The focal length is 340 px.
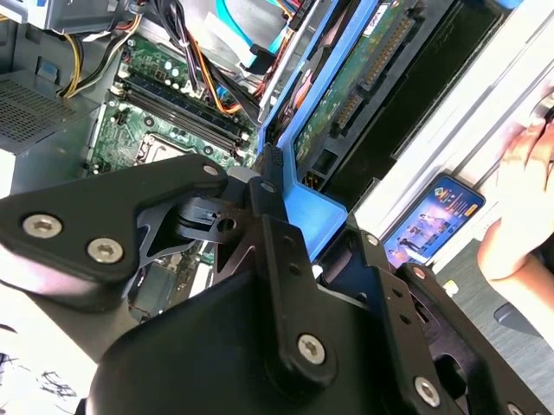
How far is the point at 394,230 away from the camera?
1.569 ft

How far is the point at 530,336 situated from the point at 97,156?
2.222 meters

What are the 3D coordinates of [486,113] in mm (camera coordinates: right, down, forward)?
(252, -110, 406)

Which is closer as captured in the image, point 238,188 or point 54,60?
point 238,188

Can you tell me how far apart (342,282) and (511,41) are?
1.300ft

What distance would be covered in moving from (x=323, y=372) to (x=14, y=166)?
31.4 cm

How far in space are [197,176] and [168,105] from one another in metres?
0.318

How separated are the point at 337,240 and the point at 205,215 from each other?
5.3 centimetres

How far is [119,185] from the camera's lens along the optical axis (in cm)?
8.3

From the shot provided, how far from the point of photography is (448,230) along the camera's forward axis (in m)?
0.475

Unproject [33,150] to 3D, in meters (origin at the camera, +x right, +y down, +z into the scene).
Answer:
(-0.210, -0.048, 0.293)

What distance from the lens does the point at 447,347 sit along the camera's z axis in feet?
0.316

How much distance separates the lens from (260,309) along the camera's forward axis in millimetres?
73

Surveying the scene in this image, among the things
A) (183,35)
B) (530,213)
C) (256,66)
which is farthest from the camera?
(530,213)

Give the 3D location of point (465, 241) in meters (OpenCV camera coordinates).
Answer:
(0.275, 0.053, 0.494)

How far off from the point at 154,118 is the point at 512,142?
1.419 feet

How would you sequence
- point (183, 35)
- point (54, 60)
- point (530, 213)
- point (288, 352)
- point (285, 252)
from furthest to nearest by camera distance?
point (530, 213) > point (54, 60) > point (183, 35) > point (285, 252) > point (288, 352)

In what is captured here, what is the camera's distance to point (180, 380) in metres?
0.055

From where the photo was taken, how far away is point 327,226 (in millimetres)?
129

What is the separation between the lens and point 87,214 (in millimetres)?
71

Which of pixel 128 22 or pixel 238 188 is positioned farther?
pixel 128 22

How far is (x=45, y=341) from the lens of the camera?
0.206ft
